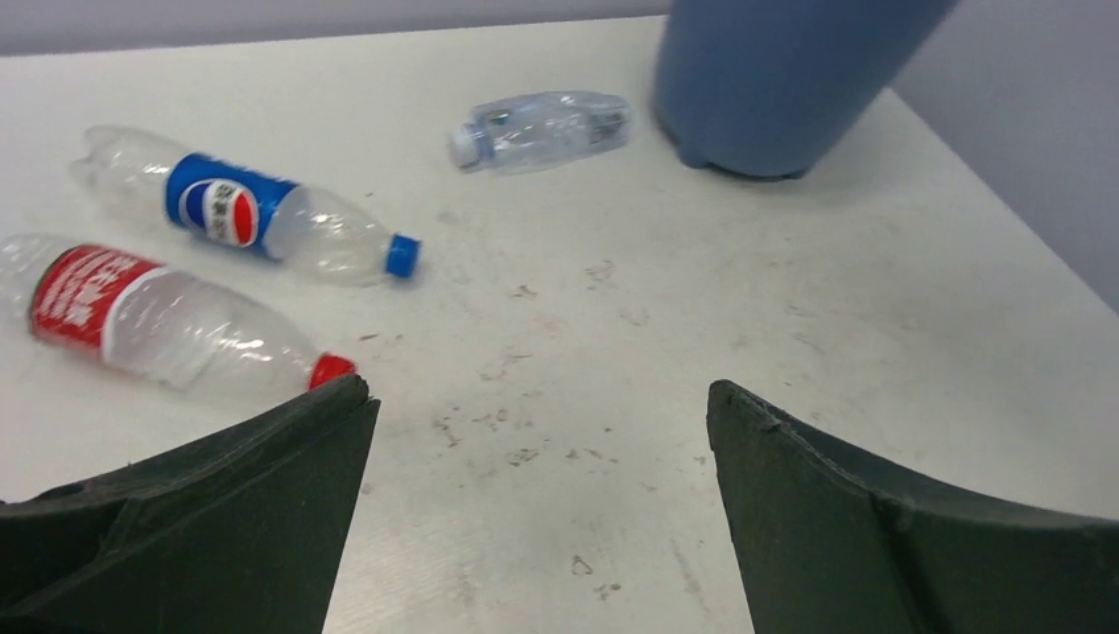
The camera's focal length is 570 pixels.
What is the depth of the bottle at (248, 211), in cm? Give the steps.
Real span ≈ 22.8 cm
Opposite edges: (84, 158), (413, 266)
Span in the image = √((413 − 84)² + (266 − 158)²) = 346 px
Depth = focal length × real span / span in the image = 570 × 22.8 / 346 = 37.6 cm
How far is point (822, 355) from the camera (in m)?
0.48
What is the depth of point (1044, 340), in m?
0.54
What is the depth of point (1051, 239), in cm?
65.8
